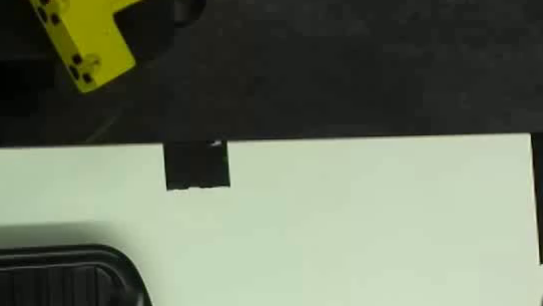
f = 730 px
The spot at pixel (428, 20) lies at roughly 1.524m from the camera.
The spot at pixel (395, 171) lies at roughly 0.609m from the camera.
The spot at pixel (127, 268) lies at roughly 0.505m from the camera.
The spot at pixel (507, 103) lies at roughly 1.575m from the camera.
